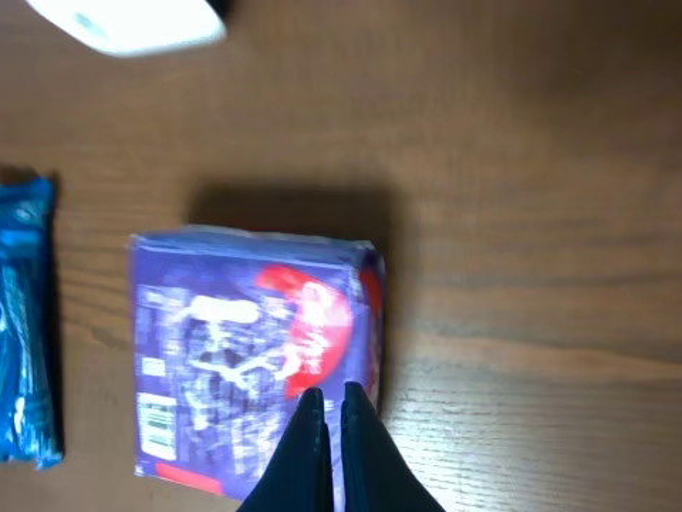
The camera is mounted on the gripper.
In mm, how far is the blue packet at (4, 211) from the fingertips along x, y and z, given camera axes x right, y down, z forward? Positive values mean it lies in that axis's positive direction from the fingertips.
-196, -61, 189
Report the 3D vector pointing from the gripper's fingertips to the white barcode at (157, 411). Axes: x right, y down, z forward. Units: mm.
-80, 42, 129
